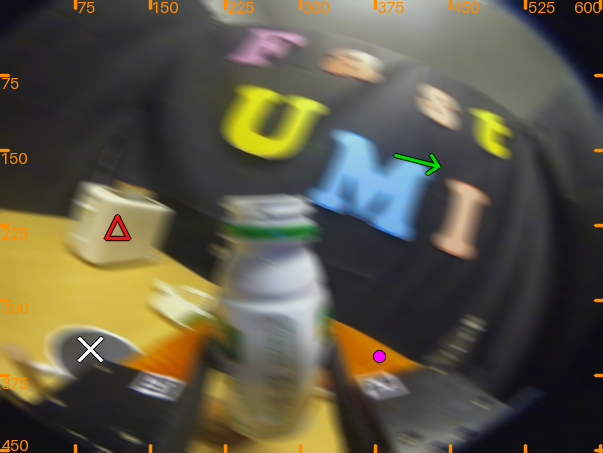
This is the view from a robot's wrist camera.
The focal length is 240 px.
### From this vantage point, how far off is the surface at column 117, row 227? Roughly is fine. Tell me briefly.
I'd estimate 38 cm.

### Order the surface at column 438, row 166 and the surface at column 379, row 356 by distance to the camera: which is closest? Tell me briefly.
It's the surface at column 379, row 356.

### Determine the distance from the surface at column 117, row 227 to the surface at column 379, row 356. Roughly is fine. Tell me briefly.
roughly 50 cm

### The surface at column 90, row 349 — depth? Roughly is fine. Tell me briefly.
11 cm, roughly.

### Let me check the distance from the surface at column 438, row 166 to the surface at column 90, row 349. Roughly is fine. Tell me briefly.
Close to 96 cm.

